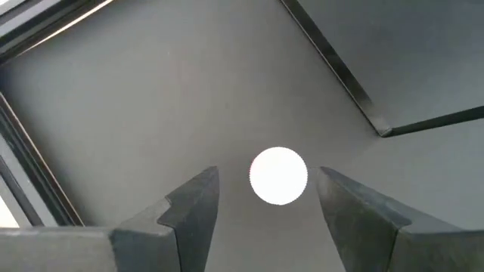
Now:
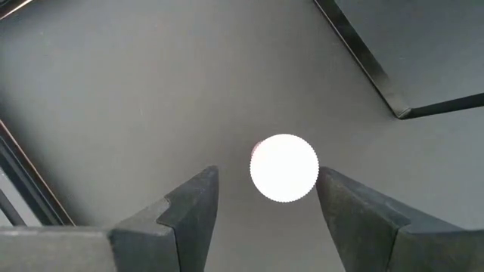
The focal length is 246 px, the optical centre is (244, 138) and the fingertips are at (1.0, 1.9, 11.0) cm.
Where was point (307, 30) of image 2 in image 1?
[300, 59]
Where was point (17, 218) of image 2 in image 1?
[36, 218]
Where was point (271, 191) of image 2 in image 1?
[268, 195]
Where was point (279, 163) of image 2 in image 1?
[274, 169]
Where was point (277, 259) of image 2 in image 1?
[277, 259]
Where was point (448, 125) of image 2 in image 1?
[425, 143]
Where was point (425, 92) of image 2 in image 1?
[404, 114]
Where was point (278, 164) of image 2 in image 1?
[274, 169]
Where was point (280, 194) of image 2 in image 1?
[277, 197]
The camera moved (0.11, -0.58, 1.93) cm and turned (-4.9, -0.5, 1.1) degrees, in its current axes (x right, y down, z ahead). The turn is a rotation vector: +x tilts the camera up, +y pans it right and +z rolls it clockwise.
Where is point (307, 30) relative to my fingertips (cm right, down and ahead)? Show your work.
Match in image 1: (300, 59)
Lens distortion: small
Corrected for the turn = (300, 59) rotated by (4.9, 0.5, -1.1) degrees = (302, 34)
Disparity in x = 302 - 307 = -5 px, too small to triangulate
Depth by eye ~ 16.5 cm
Right of the camera = (x - centre x) * depth / focal length = (307 - 244) * 16.5 / 246 = 4.2 cm
Down from the camera = (y - centre y) * depth / focal length = (30 - 138) * 16.5 / 246 = -7.2 cm
Offset = (right, down, depth) - fingertips = (4.2, -7.2, 16.5) - (1.0, 1.9, 11.0) = (3.2, -9.1, 5.5) cm
If I closed now, would that point be between the fingertips? no
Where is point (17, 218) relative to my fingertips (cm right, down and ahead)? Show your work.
Match in image 1: (36, 218)
Lens distortion: small
Corrected for the turn = (36, 218) rotated by (4.9, 0.5, -1.1) degrees = (46, 199)
Disparity in x = 46 - 17 = 29 px
Pixels from centre = 46 - 244 = -198 px
Depth = (focal length * move right - pixels from centre * move ahead) / disparity = (246 * 0.11 - (-198) * 1.93) / 29 = (27.06 - (-382.14)) / 29 = 409.2 / 29 = 14.1 cm
Right of the camera ~ -13.2 cm
Down from the camera ~ 4.7 cm
Offset = (right, down, depth) - fingertips = (-13.2, 4.7, 14.1) - (1.0, 1.9, 11.0) = (-14.2, 2.8, 3.1) cm
If I closed now, would that point be between the fingertips? no
